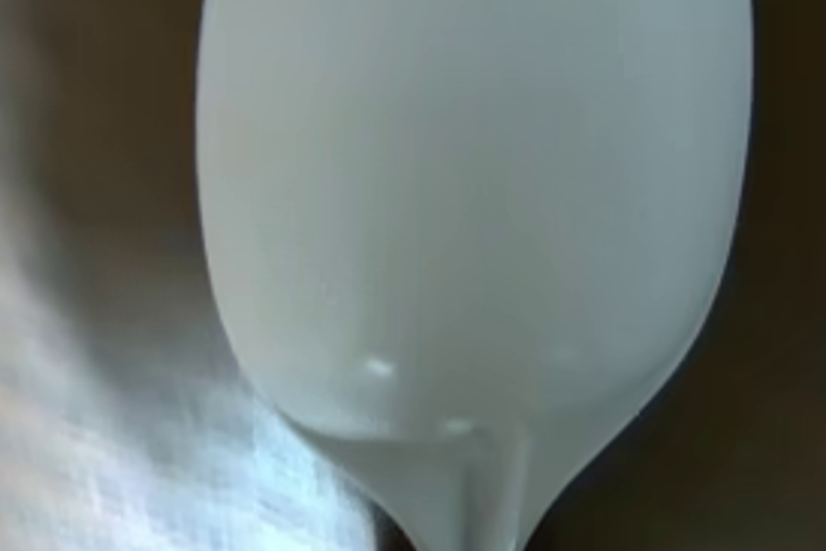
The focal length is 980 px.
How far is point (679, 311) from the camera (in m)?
0.07
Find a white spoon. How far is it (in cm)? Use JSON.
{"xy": [477, 52], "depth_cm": 6.2}
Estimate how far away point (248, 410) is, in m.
0.08
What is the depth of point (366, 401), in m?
0.08
